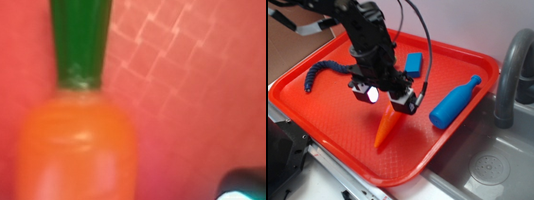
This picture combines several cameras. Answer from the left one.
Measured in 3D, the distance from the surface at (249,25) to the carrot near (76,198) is 0.083 meters.
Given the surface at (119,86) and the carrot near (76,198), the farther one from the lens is the surface at (119,86).
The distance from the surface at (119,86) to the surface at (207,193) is 0.048 meters.
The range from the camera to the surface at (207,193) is 0.111 meters.
